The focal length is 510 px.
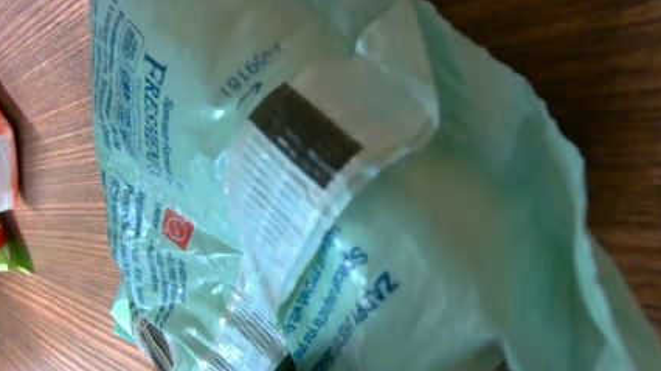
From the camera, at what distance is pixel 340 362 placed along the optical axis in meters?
0.064

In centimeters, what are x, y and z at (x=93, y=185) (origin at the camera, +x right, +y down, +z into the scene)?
(-8.0, 0.0, 16.4)

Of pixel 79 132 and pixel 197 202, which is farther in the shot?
pixel 79 132

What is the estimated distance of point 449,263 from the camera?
5.3 cm

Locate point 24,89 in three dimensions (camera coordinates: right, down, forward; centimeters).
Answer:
(-11.2, -3.5, 17.7)

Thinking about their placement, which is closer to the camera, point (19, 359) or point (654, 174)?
point (654, 174)

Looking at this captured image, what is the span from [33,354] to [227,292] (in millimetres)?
337

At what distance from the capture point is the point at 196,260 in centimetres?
7.8

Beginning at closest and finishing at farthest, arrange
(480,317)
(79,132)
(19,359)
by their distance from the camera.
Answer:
(480,317)
(79,132)
(19,359)

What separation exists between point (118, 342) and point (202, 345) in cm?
13.6

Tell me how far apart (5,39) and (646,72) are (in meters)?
0.194

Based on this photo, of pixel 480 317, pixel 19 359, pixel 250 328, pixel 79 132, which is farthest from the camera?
pixel 19 359

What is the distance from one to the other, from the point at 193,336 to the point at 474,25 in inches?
2.67

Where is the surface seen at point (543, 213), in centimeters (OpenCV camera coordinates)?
(2.4, 0.3, 6.0)

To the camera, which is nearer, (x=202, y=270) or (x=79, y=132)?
(x=202, y=270)

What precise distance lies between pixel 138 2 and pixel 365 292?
44 millimetres

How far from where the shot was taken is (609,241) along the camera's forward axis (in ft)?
0.214

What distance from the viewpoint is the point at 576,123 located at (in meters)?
0.064

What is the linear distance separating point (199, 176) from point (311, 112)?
0.020m

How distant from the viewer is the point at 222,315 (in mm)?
81

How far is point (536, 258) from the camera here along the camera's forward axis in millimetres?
58

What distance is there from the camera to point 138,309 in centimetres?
9.7

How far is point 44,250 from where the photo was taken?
0.228m
